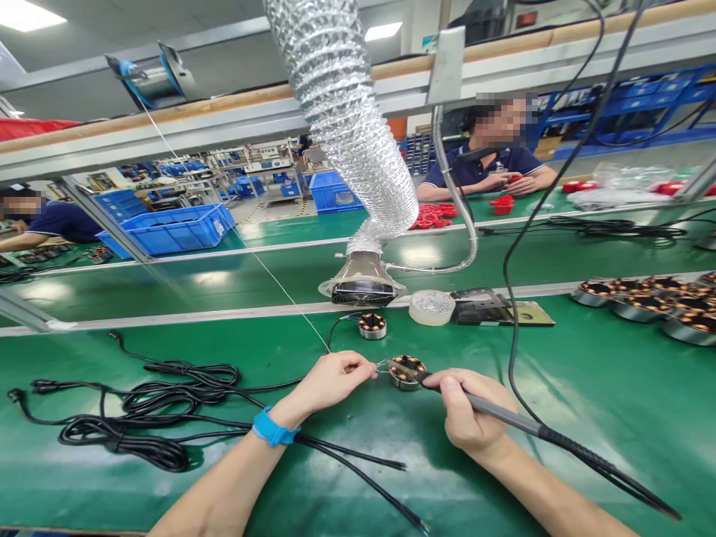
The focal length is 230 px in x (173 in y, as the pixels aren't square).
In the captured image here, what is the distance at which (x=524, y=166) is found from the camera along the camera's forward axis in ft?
4.285

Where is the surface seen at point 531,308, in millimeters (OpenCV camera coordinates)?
(340, 105, 530)

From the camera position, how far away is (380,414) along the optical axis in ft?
1.169

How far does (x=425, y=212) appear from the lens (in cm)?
102.8

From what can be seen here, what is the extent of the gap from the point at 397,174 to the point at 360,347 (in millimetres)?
400

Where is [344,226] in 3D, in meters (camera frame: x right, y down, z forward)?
(-0.067, -0.263, 1.095)

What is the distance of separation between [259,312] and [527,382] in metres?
0.542

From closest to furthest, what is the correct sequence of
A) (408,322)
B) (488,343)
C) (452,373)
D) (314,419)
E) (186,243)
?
1. (452,373)
2. (314,419)
3. (488,343)
4. (408,322)
5. (186,243)

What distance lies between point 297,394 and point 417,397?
193 mm

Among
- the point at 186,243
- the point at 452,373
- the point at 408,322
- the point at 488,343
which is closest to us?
the point at 452,373

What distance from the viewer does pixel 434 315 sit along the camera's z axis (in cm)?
50.3

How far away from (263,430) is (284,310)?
0.343 metres

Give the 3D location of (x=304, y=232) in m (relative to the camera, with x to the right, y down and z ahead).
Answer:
(-0.244, -0.219, 1.034)

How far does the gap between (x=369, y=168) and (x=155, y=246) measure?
111.6cm

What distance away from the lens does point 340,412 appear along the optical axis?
35.9 cm

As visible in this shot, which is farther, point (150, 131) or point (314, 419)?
point (314, 419)

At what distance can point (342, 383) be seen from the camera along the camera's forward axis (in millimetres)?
308

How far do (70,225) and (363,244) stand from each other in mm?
1704

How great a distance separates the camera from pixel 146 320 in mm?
562

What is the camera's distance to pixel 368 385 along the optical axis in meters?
0.402

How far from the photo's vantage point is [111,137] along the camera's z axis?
0.267m

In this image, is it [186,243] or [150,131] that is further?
[186,243]
